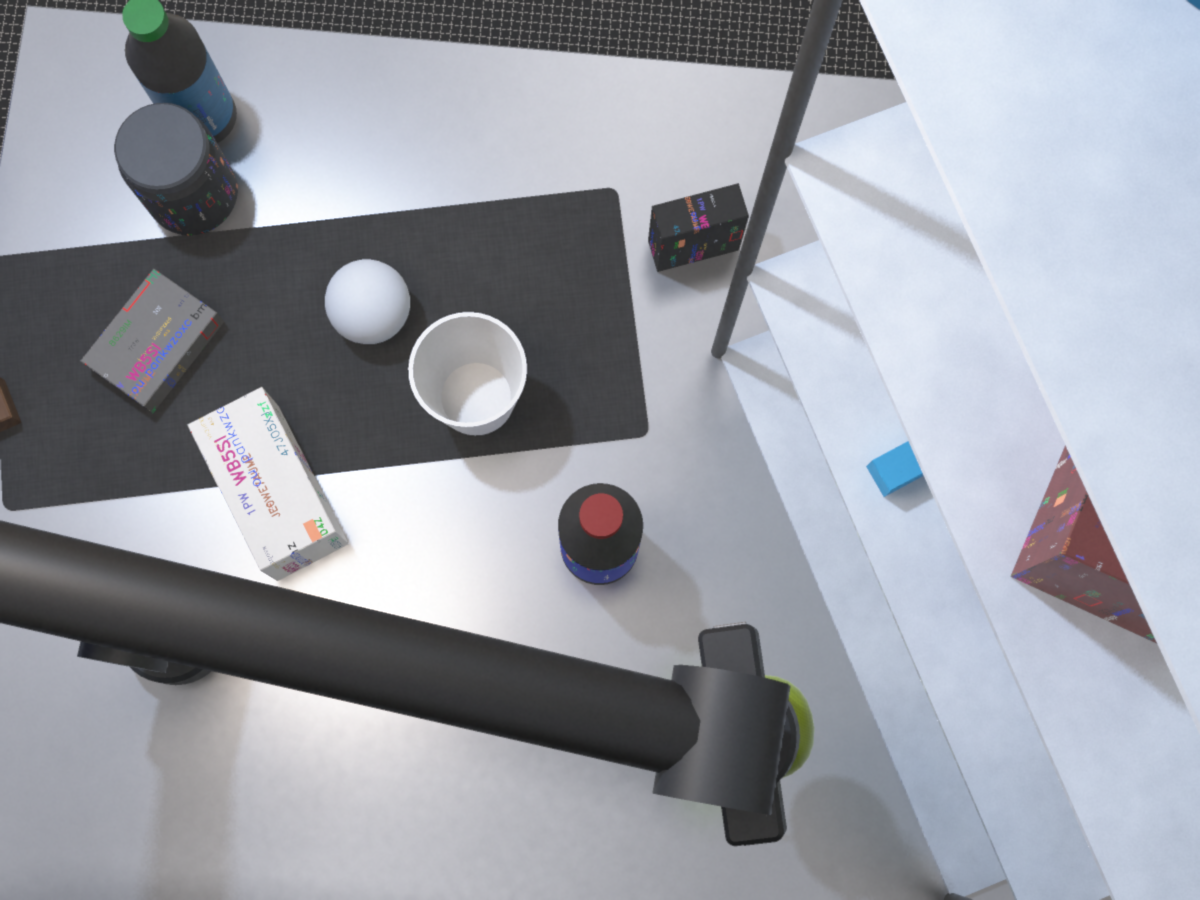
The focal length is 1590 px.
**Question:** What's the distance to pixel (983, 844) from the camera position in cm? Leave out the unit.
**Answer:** 120

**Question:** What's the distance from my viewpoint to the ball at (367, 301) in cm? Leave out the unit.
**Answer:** 122

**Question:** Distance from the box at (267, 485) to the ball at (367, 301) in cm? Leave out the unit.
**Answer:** 16

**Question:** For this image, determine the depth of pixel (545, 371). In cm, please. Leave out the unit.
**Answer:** 128

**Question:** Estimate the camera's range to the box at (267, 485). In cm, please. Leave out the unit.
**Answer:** 119

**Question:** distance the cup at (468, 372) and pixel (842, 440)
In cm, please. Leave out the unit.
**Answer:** 35

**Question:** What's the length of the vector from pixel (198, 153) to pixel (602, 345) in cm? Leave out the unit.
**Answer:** 35

